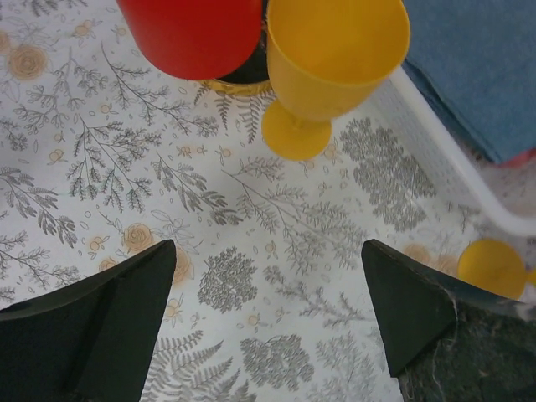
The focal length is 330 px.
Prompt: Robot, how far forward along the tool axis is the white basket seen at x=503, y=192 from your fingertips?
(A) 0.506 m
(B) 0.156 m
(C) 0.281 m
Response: B

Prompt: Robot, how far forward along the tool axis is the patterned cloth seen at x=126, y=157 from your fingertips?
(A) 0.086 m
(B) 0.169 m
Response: B

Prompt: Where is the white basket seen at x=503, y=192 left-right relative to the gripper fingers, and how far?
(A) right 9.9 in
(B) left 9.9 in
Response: A

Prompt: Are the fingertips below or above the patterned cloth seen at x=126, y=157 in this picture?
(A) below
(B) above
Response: A

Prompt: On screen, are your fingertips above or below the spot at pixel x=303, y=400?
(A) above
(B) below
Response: A

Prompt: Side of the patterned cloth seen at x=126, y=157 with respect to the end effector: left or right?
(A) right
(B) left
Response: B

